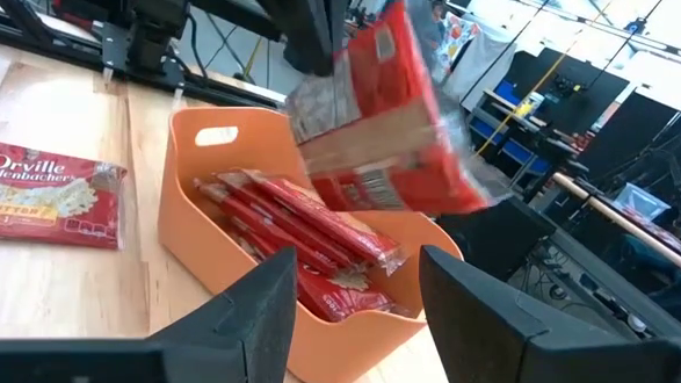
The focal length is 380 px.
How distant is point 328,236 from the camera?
0.344m

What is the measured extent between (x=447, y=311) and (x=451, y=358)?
0.010m

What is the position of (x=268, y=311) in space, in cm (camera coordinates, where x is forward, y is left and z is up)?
(6.8, 1.3, -2.2)

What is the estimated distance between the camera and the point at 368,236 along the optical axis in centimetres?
35.2

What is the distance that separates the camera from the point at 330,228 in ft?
1.115

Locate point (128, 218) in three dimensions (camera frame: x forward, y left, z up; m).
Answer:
(0.356, 0.207, -0.027)

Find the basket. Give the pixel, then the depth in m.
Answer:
[209, 235], 0.293 m

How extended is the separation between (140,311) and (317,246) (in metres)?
0.152

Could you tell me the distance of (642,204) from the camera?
278.4cm

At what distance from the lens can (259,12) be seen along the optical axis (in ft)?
3.257

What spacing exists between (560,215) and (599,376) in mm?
3204

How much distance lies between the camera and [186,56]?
68.8 cm

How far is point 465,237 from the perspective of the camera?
277.6 centimetres

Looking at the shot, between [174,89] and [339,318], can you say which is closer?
[339,318]

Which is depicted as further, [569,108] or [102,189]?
[569,108]

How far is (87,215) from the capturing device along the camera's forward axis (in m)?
0.323

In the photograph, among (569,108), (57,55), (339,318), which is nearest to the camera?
(339,318)

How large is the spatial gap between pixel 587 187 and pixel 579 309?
0.969 meters
